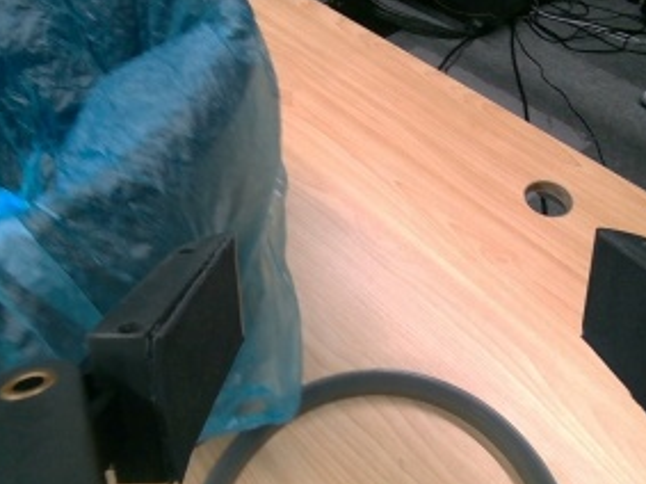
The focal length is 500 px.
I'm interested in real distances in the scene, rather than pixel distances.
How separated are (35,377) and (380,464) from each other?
0.33m

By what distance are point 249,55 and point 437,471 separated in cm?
30.1

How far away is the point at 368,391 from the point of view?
381 mm

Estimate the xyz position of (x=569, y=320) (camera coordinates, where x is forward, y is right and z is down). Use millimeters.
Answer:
(408, 212, 68)

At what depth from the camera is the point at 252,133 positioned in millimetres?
203

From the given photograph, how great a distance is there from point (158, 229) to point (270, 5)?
66.8 centimetres

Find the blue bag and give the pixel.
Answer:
(62,151)

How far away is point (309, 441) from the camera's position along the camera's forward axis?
368 millimetres

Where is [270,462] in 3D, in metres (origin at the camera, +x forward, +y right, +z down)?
(0.361, -0.036, 0.157)

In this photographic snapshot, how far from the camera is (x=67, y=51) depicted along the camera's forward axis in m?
0.29

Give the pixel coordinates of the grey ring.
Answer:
(405, 389)

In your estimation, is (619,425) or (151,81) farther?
(619,425)

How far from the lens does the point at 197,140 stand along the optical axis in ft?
0.56

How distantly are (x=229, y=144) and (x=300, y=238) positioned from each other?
0.962 feet

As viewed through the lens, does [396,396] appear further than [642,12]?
No

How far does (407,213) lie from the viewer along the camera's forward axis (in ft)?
1.60

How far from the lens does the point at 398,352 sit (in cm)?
40.3

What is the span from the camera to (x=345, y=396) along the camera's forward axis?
38.2 centimetres

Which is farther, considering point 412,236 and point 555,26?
point 555,26
